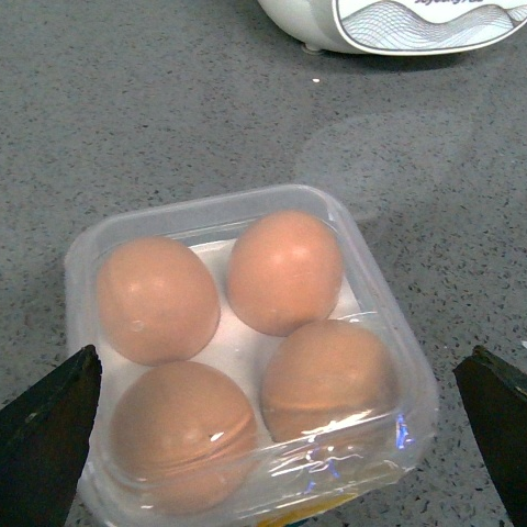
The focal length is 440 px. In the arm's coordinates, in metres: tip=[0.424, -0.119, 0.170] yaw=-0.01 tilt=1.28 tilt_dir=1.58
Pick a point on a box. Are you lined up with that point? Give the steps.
Box: at (307, 460)
Where the gripper would land, going straight down: (272, 413)
Error right in the picture ≈ 0.010 m
Error up in the picture ≈ -0.011 m
Picture right, in the arm's axes = (cos(yaw), sin(yaw)) = (cos(-0.01), sin(-0.01)) = (1.000, -0.010)
Picture up, in the arm's axes = (-sin(yaw), cos(yaw)) = (0.010, 1.000)
Move = error right · picture right + error up · picture up = 0.010 · (1.000, -0.010) + (-0.011) · (0.010, 1.000) = (0.010, -0.011) m
New position = tip + move = (0.424, -0.119) + (0.010, -0.011) = (0.434, -0.130) m
Length of the move = √(0.010² + (-0.011)²) = 0.015 m
Lined up (within 0.02 m)? 0.015 < 0.02, so yes
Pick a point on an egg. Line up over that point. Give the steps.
Egg: at (286, 262)
Where the gripper would land, going straight down: (272, 413)
Error right in the picture ≈ 0.006 m
Error up in the picture ≈ 0.043 m
Picture right, in the arm's axes = (cos(yaw), sin(yaw)) = (cos(-0.01), sin(-0.01)) = (1.000, -0.010)
Picture up, in the arm's axes = (-sin(yaw), cos(yaw)) = (0.010, 1.000)
Move = error right · picture right + error up · picture up = 0.006 · (1.000, -0.010) + 0.043 · (0.010, 1.000) = (0.006, 0.043) m
New position = tip + move = (0.424, -0.119) + (0.006, 0.043) = (0.430, -0.076) m
Length of the move = √(0.006² + 0.043²) = 0.043 m
Lined up before moving (within 0.02 m)? 0.043 ≥ 0.02, so no
